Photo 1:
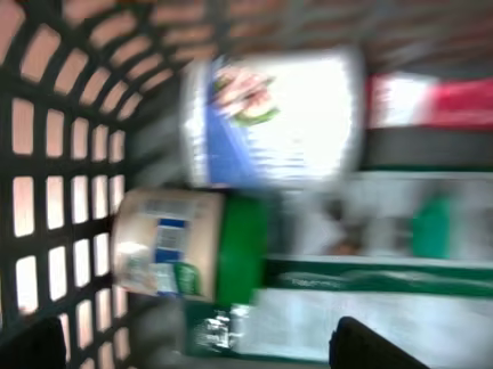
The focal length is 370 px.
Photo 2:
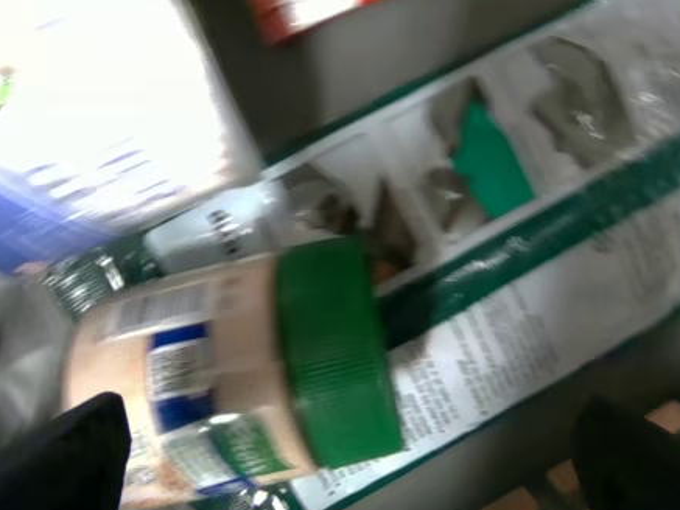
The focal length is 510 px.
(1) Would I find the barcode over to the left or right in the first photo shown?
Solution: left
